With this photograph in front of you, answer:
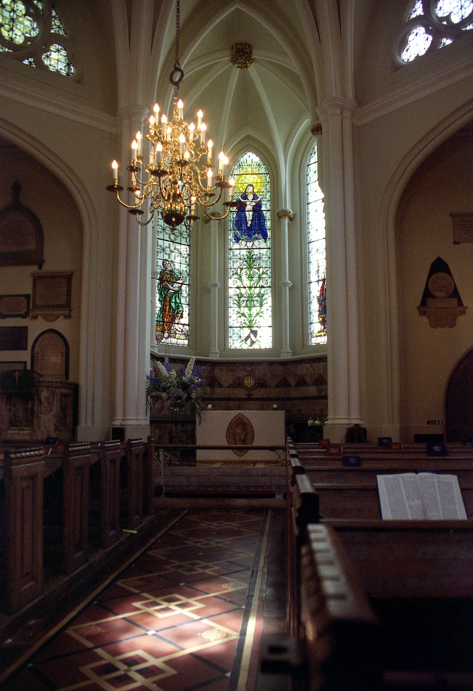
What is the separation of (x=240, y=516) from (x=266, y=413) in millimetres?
2982

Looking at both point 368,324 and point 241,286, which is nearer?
point 368,324

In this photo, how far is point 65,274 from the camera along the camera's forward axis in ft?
32.1

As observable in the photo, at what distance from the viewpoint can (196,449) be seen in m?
7.93

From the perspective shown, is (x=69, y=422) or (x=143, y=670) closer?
(x=143, y=670)

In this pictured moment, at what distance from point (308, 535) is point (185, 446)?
665 centimetres

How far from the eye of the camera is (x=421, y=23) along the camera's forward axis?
8820 millimetres

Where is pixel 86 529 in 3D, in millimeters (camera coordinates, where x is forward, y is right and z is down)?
(4074, -1095, 1347)

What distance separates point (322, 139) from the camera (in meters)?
9.04

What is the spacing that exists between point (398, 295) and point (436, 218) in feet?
5.04

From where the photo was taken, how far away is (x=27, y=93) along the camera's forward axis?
866cm

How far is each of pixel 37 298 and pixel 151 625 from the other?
779 centimetres

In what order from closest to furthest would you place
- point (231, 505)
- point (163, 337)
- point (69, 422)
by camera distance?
point (231, 505), point (69, 422), point (163, 337)

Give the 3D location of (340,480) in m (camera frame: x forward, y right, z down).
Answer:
(3.45, 0.64, 0.83)

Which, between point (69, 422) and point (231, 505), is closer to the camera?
point (231, 505)

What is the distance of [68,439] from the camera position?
328 inches

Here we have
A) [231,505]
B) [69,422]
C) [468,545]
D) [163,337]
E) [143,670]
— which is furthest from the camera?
[163,337]

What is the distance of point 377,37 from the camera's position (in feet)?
30.6

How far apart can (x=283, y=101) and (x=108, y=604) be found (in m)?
12.0

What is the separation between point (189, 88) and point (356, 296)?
668 cm

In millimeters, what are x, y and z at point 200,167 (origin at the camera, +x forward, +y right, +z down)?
(12867, -839, -4110)

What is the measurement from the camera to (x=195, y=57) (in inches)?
444

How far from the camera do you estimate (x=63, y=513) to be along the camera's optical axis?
373cm
